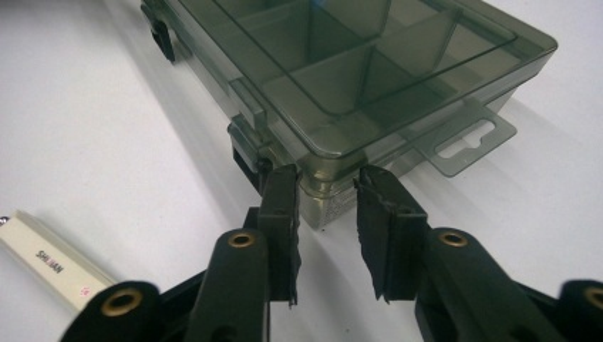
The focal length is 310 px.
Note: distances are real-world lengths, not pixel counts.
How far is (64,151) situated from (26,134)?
0.03m

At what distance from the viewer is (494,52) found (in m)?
0.13

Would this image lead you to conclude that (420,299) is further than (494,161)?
No

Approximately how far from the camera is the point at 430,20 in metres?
0.16

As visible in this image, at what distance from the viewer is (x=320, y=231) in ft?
0.44

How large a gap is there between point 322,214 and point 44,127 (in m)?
0.16

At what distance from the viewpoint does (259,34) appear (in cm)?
12.6

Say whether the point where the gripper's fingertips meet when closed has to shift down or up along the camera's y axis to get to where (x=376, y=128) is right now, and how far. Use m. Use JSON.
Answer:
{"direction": "up", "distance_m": 0.021}

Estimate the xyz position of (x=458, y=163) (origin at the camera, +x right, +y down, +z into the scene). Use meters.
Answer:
(0.058, -0.003, 0.114)

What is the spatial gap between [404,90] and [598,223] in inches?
4.44

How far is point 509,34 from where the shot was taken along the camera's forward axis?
0.476ft

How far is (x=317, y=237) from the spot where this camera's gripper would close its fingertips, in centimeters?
3.0

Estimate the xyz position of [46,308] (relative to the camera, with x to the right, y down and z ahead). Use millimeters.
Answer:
(-94, 51, 113)

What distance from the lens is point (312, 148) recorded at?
99 mm

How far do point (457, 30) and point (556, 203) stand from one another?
0.10 meters

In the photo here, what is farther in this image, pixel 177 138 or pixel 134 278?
pixel 177 138

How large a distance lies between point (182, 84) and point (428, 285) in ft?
0.56

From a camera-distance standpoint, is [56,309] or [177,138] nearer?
[56,309]

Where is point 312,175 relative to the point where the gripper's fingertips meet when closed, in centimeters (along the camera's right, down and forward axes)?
(-0.6, -0.5, -2.2)

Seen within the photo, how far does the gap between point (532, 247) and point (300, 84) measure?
0.12 meters

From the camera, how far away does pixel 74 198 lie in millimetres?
139

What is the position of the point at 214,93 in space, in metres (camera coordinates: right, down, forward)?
(-0.048, -0.043, 0.172)

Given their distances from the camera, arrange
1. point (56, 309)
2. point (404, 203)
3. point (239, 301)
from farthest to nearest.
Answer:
point (56, 309) → point (404, 203) → point (239, 301)

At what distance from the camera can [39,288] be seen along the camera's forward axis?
11.7 cm

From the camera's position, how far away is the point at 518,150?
0.535 ft

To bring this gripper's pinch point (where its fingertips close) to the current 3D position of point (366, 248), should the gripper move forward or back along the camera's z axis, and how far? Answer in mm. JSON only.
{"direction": "back", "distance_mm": 27}

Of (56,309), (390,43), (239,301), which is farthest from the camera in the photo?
(390,43)
